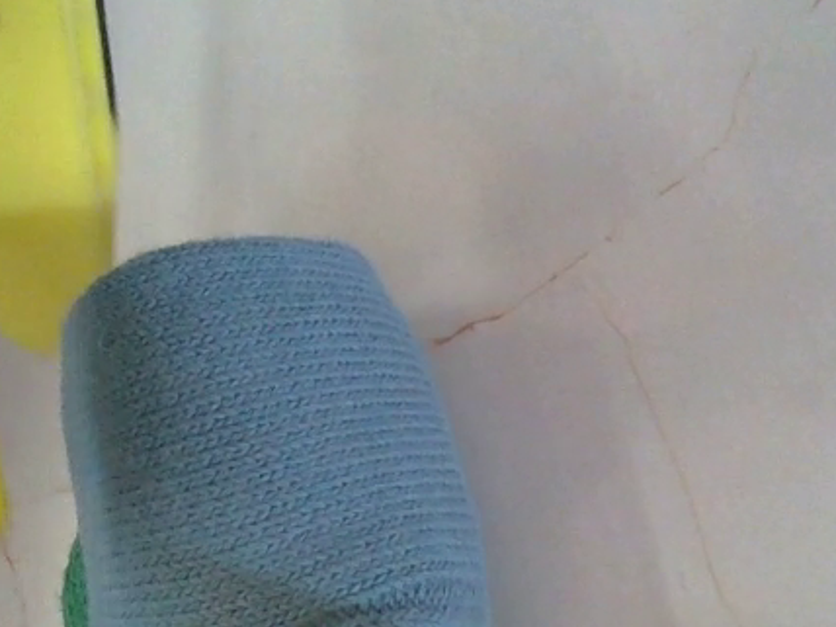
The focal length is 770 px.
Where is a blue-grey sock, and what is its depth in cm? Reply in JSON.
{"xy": [276, 514], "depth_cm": 8.6}
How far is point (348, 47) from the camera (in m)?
0.18
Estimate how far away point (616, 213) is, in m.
0.14
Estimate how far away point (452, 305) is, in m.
0.14
